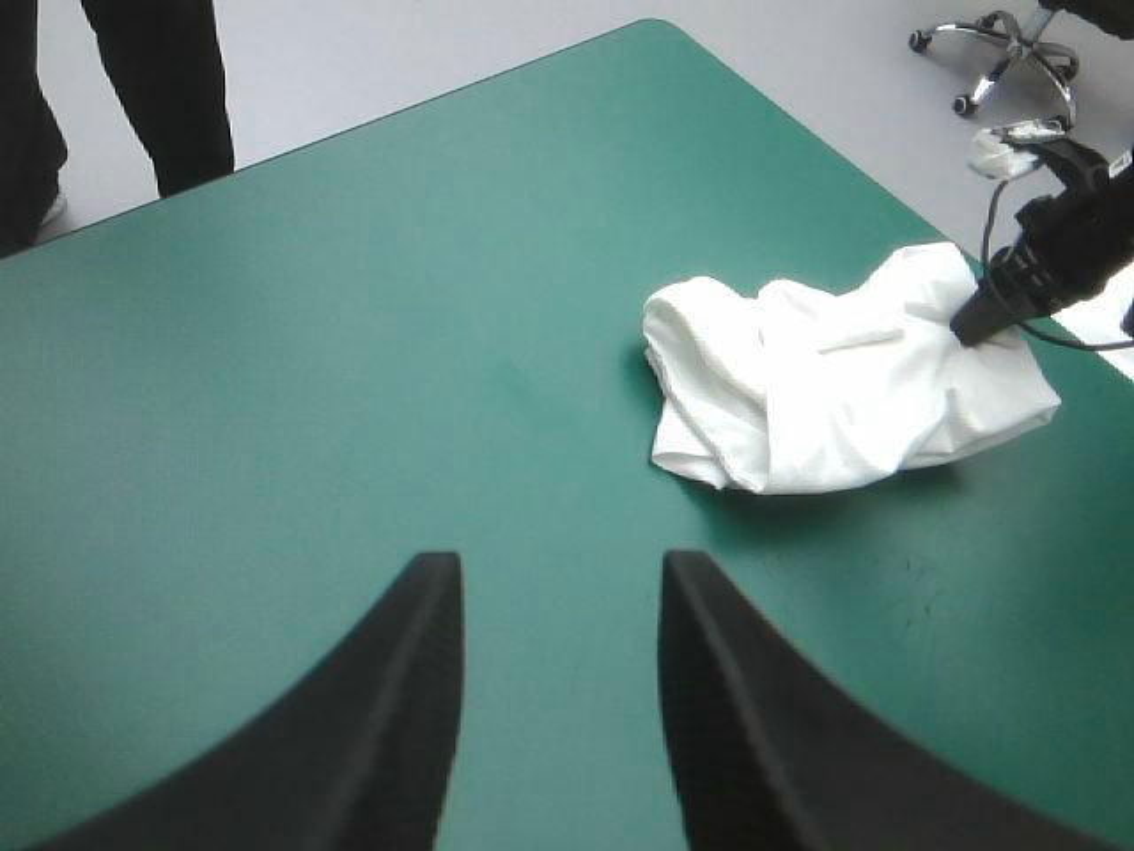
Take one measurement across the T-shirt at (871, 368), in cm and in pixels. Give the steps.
Real size ~ 24.0 cm
Edges: (664, 399), (1028, 345)
Size in pixels = sqrt((1028 - 664)**2 + (399 - 345)**2) = 368 px
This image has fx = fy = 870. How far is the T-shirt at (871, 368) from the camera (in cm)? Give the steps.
Distance = focal length * real size / size in pixels = 870 * 24.0 / 368 = 56.7 cm
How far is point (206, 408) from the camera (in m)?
0.55
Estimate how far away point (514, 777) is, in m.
0.46
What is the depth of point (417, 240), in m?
0.67
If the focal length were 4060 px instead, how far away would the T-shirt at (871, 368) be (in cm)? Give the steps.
Distance = focal length * real size / size in pixels = 4060 * 24.0 / 368 = 264.8 cm
